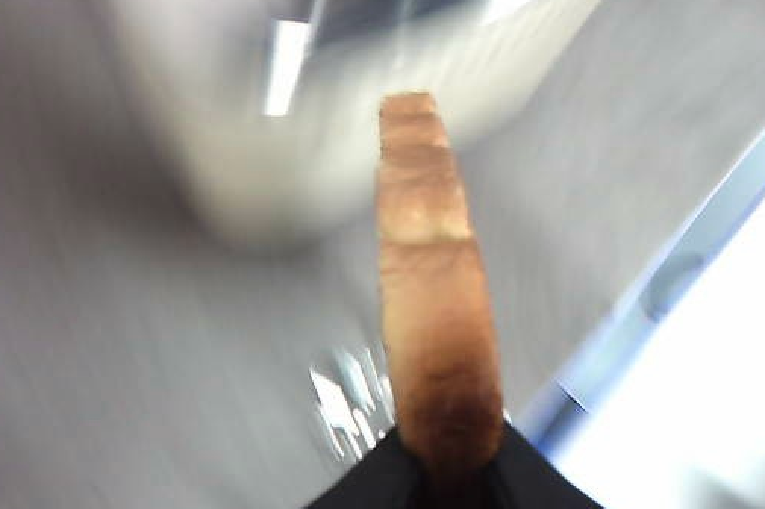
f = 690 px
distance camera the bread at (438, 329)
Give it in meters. approximately 0.098 m
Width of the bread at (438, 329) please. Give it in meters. approximately 0.016 m
